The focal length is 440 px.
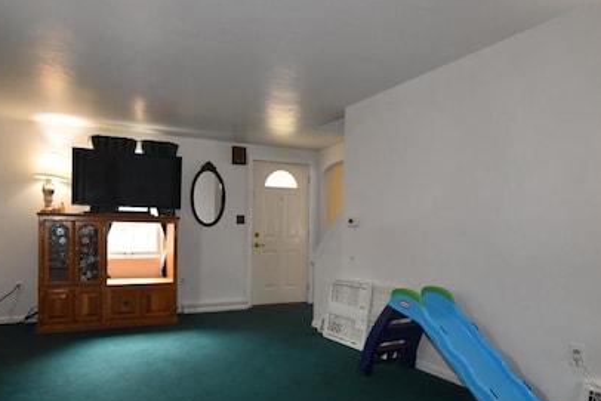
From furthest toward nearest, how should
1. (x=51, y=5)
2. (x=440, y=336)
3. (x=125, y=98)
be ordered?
1. (x=125, y=98)
2. (x=440, y=336)
3. (x=51, y=5)

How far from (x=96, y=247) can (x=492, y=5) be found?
4.06 metres

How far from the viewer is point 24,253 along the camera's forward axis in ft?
15.3

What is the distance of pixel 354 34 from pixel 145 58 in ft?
4.79

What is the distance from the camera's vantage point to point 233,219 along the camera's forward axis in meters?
5.96

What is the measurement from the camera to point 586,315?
2.62 metres

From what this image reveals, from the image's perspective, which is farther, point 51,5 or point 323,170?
point 323,170

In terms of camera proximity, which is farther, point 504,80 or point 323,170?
point 323,170

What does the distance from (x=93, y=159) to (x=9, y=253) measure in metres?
1.47

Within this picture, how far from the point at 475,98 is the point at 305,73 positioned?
4.03 ft

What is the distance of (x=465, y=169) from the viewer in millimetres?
3356

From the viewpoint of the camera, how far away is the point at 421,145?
372cm

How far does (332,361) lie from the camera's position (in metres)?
3.62

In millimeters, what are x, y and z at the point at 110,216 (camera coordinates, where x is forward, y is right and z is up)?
(4586, -2109, -179)

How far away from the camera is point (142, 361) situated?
336 centimetres

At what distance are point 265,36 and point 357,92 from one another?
1.41m

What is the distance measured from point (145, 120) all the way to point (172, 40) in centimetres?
220

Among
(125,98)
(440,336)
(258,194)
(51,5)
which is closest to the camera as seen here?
(51,5)

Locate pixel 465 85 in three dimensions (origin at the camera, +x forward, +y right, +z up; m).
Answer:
(3.39, 1.14, 0.80)

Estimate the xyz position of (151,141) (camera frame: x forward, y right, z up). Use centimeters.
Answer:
(524, -184, 72)

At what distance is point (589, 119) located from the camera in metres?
2.71

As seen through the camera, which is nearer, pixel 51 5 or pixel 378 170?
pixel 51 5

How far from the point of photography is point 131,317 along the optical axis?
4606mm
